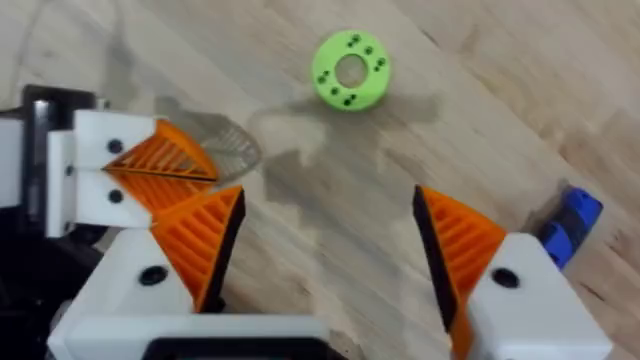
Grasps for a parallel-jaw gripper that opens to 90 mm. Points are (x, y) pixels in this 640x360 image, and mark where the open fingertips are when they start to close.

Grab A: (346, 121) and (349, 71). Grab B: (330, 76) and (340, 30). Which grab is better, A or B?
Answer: A

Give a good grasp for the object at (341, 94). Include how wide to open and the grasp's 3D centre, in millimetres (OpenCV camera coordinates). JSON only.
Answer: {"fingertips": [[320, 35], [349, 72]], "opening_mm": 53, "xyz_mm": [13, -139, 422]}

